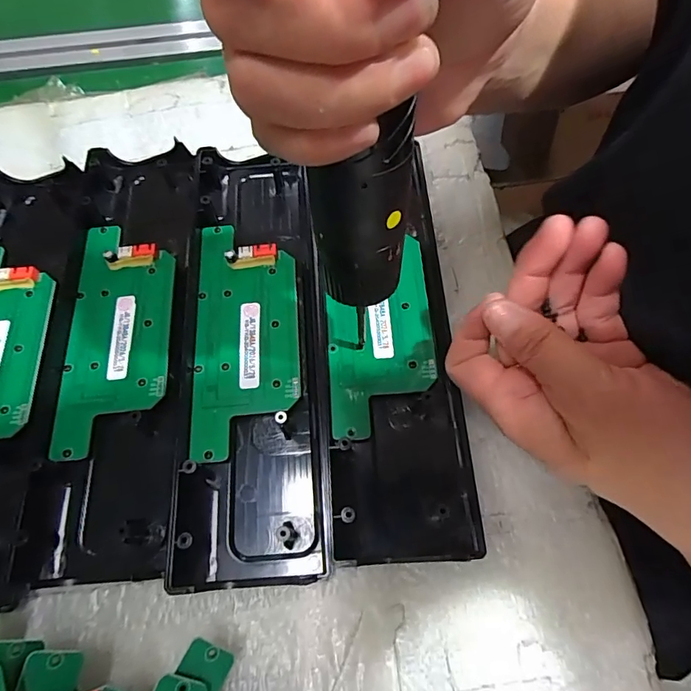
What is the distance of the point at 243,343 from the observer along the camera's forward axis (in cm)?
24.0

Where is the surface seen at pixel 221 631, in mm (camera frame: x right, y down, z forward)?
(-54, 123, 195)

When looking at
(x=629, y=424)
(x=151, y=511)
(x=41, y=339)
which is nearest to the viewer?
(x=629, y=424)

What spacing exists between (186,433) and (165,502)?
0.033 meters

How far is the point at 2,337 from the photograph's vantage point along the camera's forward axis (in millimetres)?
243

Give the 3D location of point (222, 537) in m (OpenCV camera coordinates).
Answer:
(-0.056, 0.088, 0.208)

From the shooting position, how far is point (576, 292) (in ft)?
0.638

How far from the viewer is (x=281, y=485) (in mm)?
218

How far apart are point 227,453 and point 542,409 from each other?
0.463 ft

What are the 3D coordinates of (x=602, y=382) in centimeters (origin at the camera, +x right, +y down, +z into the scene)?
(8.9, 1.3, 16.1)

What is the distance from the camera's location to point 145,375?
0.763 ft

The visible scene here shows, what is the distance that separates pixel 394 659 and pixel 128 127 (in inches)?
14.11

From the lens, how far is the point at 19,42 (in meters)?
0.372

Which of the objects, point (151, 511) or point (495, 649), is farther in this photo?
point (151, 511)

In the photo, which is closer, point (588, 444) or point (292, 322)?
point (588, 444)

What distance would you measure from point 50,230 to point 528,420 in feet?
0.965

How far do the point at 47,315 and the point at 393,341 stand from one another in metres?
0.190

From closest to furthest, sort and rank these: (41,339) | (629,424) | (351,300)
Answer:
1. (629,424)
2. (351,300)
3. (41,339)

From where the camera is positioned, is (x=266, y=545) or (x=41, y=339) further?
(x=41, y=339)

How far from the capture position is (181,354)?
0.781ft

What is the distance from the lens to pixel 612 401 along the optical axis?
0.518 feet

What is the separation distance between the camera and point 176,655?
0.189 metres

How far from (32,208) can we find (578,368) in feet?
1.066
